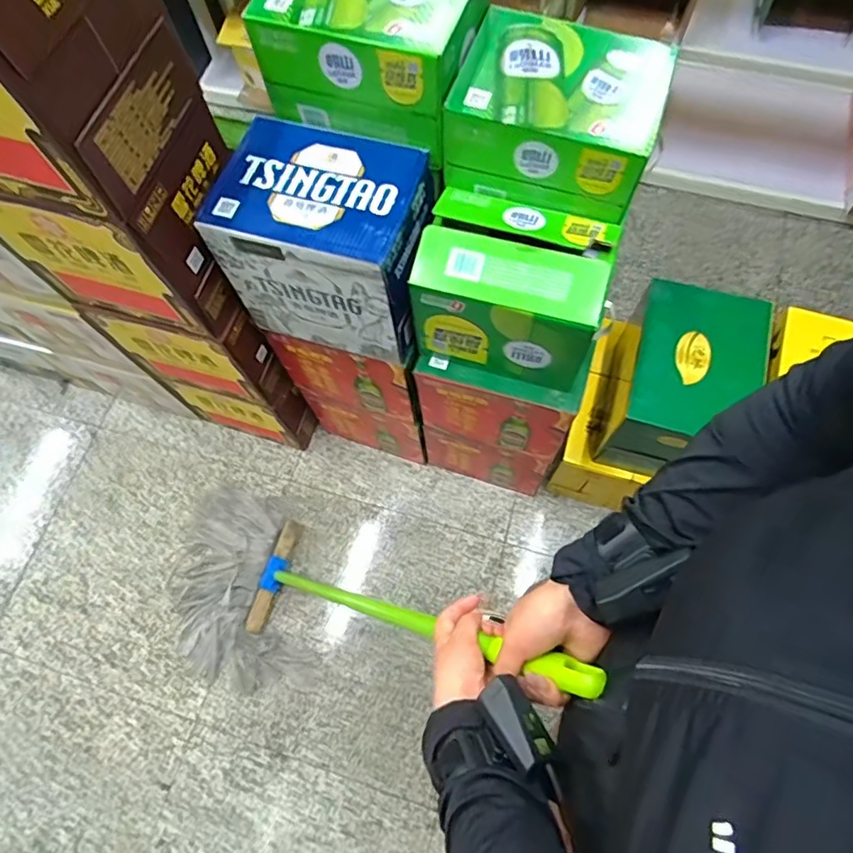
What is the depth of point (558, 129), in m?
0.733
